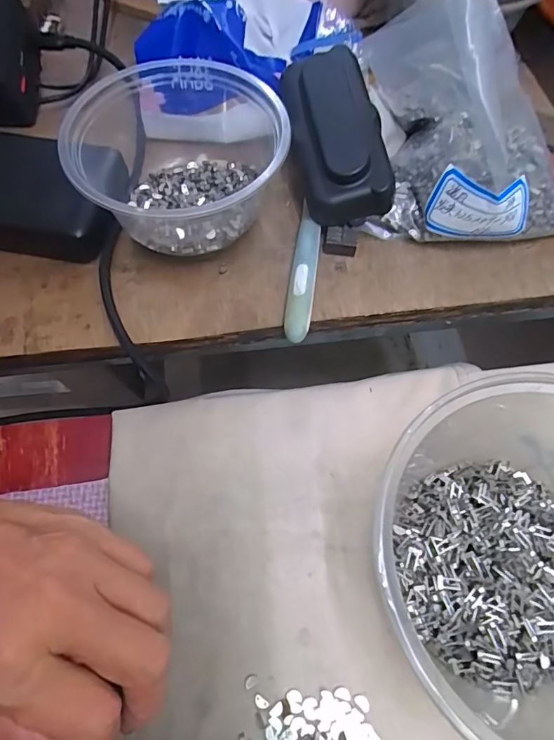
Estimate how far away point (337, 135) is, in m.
0.248
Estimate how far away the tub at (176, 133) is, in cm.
26.2
